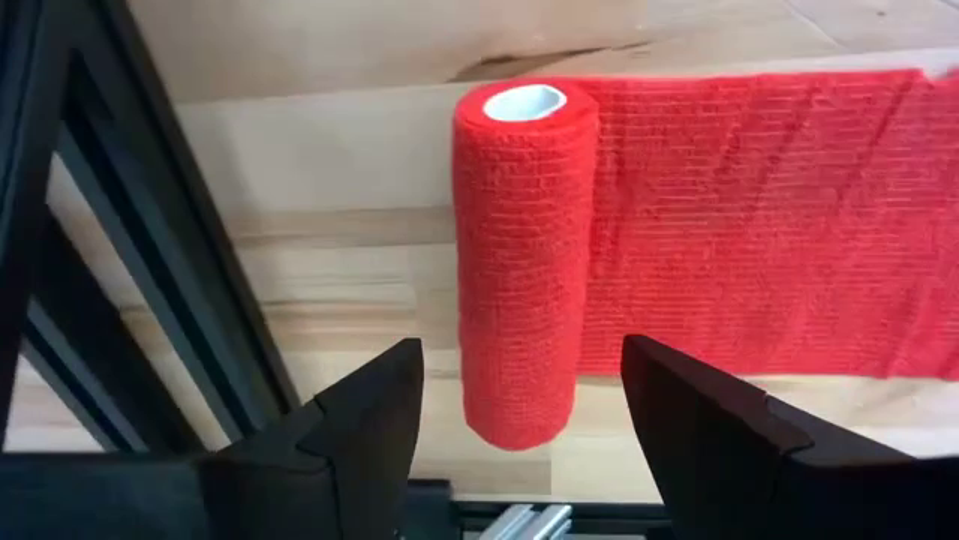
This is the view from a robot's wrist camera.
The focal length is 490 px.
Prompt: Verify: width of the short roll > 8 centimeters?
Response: No.

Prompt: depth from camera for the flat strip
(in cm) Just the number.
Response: 14.2

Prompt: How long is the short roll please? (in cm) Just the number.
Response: 9.8

